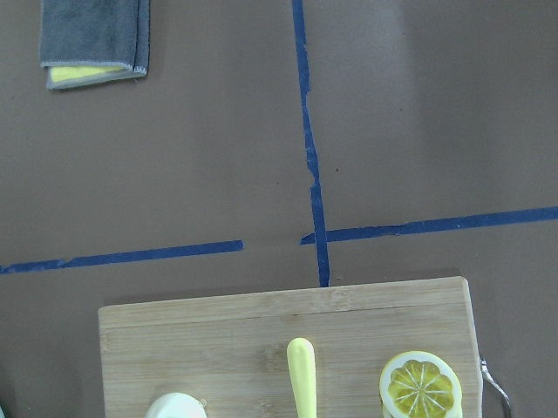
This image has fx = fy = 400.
> is point (68, 201) nearer to camera compared to point (470, 308)
no
> quick q: point (67, 68) farther from cam than point (491, 329)?
yes
> please estimate depth for point (202, 225)
That's 0.384 m.
